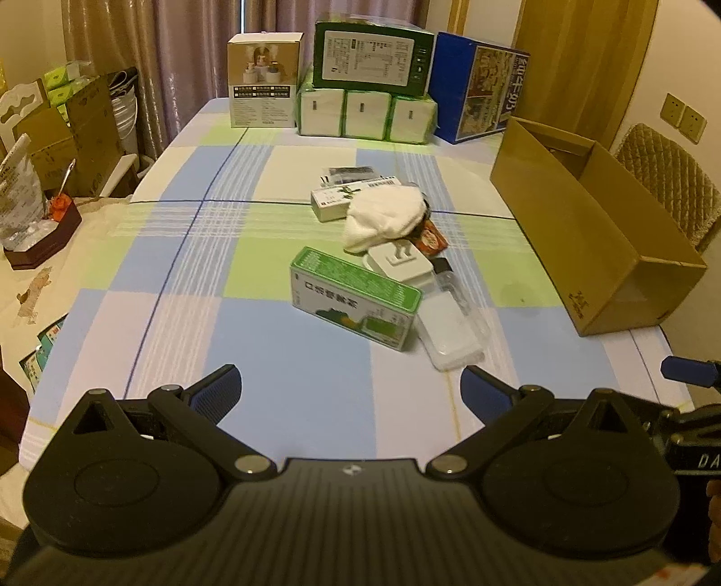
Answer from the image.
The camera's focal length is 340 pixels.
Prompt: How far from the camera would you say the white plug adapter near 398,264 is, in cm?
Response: 34.8 cm

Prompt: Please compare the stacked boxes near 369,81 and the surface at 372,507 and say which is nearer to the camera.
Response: the surface at 372,507

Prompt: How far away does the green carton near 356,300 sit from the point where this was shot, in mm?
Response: 286 mm

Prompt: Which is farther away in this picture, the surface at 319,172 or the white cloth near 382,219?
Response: the surface at 319,172

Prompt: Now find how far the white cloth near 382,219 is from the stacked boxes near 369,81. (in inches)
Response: 12.8 in

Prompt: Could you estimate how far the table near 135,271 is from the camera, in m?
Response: 0.343 m

